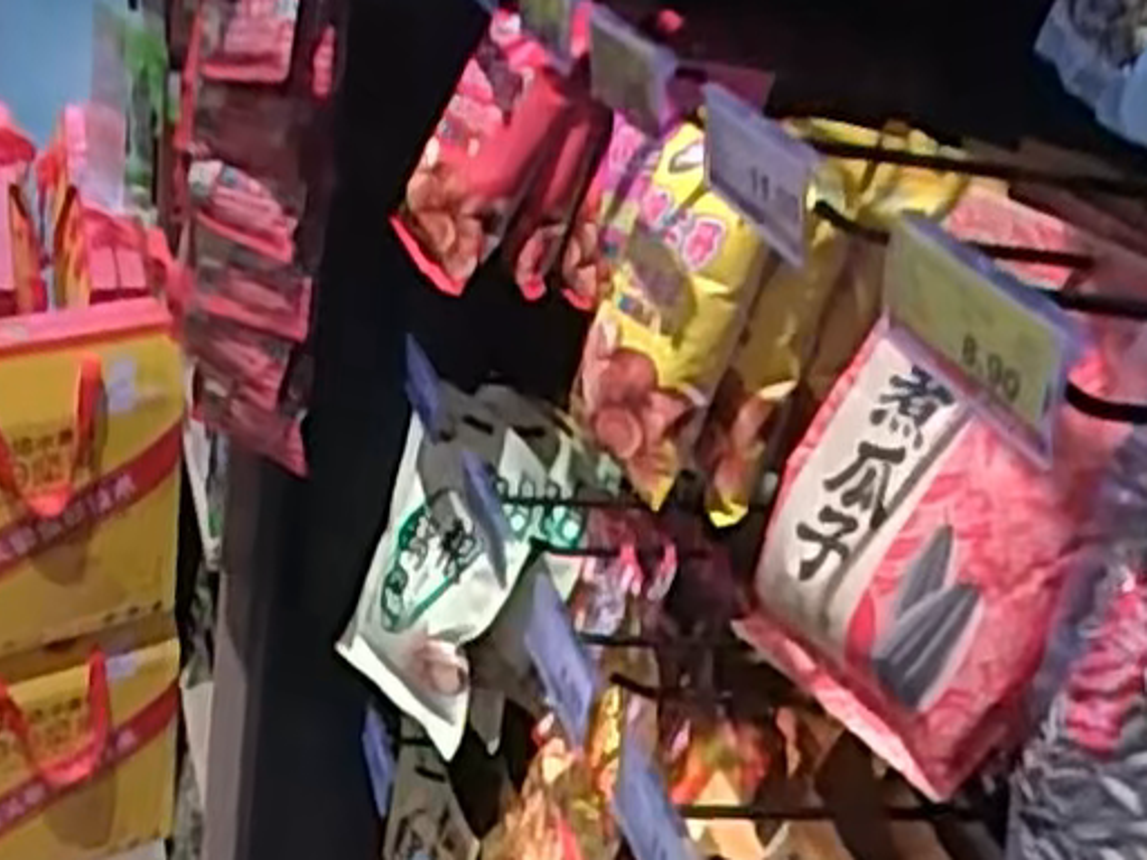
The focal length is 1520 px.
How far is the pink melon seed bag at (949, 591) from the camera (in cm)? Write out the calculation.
Endpoints: (1088, 417), (925, 794)
True size ≈ 19.1 cm
Apparent size = √((1088 − 925)² + (794 − 417)²) = 411 px
Distance = focal length × true size / apparent size = 1520 × 19.1 / 411 = 70.6 cm
